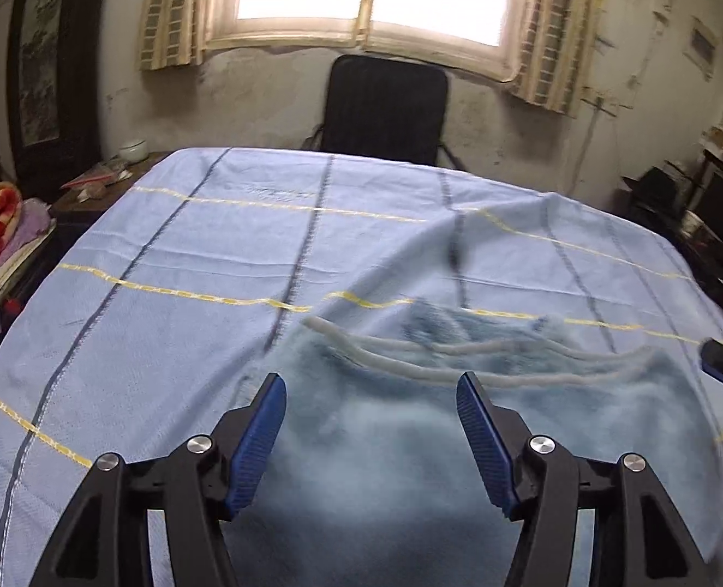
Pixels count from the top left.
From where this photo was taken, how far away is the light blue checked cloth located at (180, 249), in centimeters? 29.0 centimeters
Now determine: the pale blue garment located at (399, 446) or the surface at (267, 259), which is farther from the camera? the surface at (267, 259)
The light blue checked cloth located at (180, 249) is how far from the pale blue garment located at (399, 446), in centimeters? 26.6 centimeters
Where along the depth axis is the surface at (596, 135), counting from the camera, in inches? 40.4 inches
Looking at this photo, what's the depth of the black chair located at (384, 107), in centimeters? 102.0 centimeters
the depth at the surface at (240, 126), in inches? 42.9 inches
